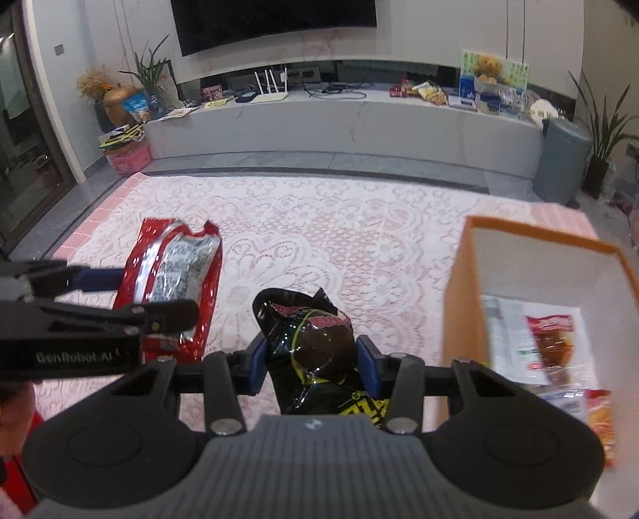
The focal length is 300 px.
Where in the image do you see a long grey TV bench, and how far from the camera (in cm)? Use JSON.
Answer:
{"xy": [360, 124], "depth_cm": 133.9}

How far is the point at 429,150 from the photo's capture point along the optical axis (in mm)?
1318

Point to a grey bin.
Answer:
[562,159]

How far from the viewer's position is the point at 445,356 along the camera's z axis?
26.1 cm

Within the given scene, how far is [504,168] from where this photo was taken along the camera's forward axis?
4.014 feet

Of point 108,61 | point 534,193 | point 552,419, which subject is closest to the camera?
point 552,419

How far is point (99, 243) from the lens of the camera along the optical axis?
0.495 meters

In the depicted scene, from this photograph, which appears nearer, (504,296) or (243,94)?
(504,296)

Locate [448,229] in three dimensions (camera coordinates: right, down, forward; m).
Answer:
(0.196, -0.063, 0.409)

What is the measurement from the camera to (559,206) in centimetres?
42.7

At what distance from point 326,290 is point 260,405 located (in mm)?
156

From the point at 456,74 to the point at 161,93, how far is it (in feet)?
6.132

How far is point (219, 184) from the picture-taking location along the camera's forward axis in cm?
57.8

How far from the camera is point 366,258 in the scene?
385 mm

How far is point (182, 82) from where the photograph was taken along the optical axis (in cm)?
161.0

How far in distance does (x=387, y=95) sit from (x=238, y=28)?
0.908 m

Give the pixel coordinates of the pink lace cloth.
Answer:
(340, 222)

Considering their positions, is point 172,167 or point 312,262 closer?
point 312,262

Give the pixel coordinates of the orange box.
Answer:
[458,302]

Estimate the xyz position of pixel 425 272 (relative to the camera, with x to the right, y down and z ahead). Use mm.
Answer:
(137, 1, 357)

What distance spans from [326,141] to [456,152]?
26.38 inches

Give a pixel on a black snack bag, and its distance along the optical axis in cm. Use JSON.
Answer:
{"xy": [315, 352], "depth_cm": 12.0}
